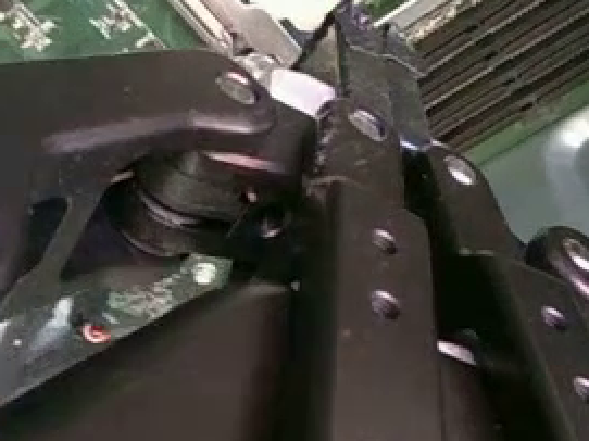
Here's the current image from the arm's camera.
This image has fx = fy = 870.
Given pixel (479, 437) and pixel (359, 38), the farther one from the lens is pixel (359, 38).
The vector from pixel (148, 411) to pixel (359, 38) has a length of 99 mm.
Of pixel (403, 296) and pixel (124, 244), the one farther from the camera is pixel (124, 244).
Pixel (216, 107) sits 105 mm from the camera.
Pixel (537, 407) appears at a camera distance of 82 mm.
Relative to the camera, pixel (148, 411) sits at a depth of 69 mm.
